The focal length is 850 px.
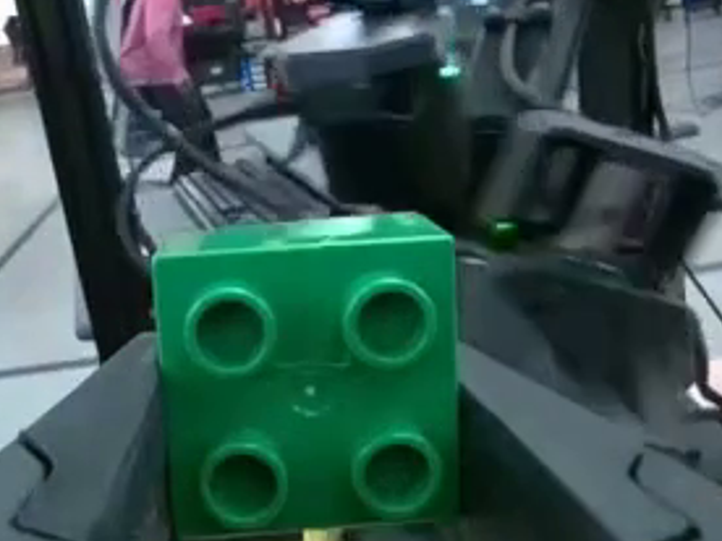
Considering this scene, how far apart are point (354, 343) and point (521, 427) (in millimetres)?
19

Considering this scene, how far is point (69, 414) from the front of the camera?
0.258 ft

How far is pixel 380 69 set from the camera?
0.955 feet

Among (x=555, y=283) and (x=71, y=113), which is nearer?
(x=555, y=283)

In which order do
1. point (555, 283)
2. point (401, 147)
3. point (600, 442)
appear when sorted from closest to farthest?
point (600, 442)
point (555, 283)
point (401, 147)

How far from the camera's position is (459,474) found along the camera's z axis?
95 millimetres

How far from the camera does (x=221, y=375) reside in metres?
0.09

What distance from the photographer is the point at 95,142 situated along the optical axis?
52.9 cm

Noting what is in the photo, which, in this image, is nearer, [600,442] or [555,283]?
[600,442]

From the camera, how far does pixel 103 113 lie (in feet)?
1.74

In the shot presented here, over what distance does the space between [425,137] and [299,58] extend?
0.05 metres

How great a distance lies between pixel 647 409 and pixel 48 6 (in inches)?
16.61

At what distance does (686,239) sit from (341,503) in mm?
182

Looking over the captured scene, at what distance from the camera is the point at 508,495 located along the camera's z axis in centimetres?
8.3

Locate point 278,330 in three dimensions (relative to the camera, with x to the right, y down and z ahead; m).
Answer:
(-0.009, 0.006, 0.092)

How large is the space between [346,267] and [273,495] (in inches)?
1.03

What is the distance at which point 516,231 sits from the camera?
0.25 meters

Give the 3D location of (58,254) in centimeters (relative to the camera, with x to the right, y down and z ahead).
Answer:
(-160.3, -8.1, 433.6)

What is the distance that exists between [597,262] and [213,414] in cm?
17.6

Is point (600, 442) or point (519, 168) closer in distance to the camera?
point (600, 442)

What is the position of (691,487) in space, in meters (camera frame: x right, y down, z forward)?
(0.026, 0.017, 0.073)

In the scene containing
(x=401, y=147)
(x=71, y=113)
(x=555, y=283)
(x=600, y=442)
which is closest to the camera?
(x=600, y=442)

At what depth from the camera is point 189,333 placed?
9.0 cm
